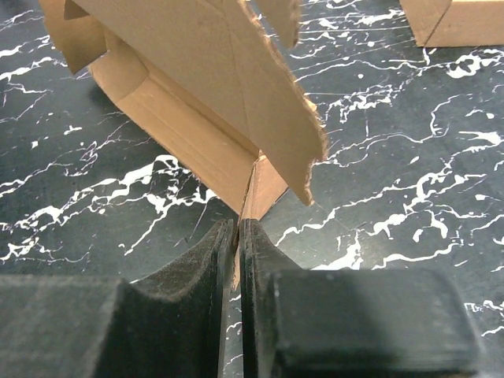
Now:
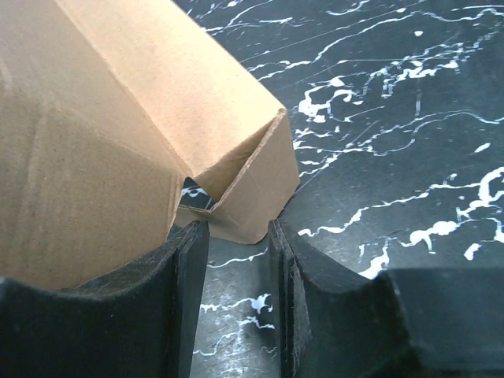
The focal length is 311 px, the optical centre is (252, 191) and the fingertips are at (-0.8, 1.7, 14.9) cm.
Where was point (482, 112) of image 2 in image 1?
[411, 134]
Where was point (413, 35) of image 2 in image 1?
[357, 77]
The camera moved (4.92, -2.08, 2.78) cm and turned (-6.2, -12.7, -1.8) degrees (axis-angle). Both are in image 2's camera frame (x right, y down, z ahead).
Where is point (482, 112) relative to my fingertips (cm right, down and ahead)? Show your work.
Same point in image 1: (411, 134)
Lens distortion: small
Corrected for the turn = (411, 134) rotated by (6.2, 12.7, 1.8) degrees = (520, 93)
Disparity in x = 520 - 482 = 38 px
Pixels from centre = 520 - 252 = 268 px
Depth = (focal length * move right - pixels from centre * move ahead) / disparity = (311 * 4.92 - 268 * 2.78) / 38 = (1530.12 - 745.04) / 38 = 785.08 / 38 = 20.7 cm
Right of the camera: about 15.5 cm
Down from the camera: about -5.4 cm
Offset = (right, down, depth) - fingertips = (15.5, -5.4, 20.7) - (-0.8, 1.7, 14.9) = (16.3, -7.1, 5.8) cm
Is that point where the fingertips would close? no
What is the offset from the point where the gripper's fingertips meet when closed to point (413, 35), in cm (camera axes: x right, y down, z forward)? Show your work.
Same point in image 1: (357, 77)
Lens distortion: small
Corrected for the turn = (357, 77) rotated by (6.2, 12.7, 1.8) degrees = (455, 26)
Disparity in x = 455 - 413 = 42 px
Pixels from centre = 455 - 252 = 203 px
Depth = (focal length * move right - pixels from centre * move ahead) / disparity = (311 * 4.92 - 203 * 2.78) / 42 = (1530.12 - 564.34) / 42 = 965.78 / 42 = 23.0 cm
Right of the camera: about 12.0 cm
Down from the camera: about -11.7 cm
Offset = (right, down, depth) - fingertips = (12.0, -11.7, 23.0) - (-0.8, 1.7, 14.9) = (12.8, -13.4, 8.1) cm
Is that point where the fingertips would close? no
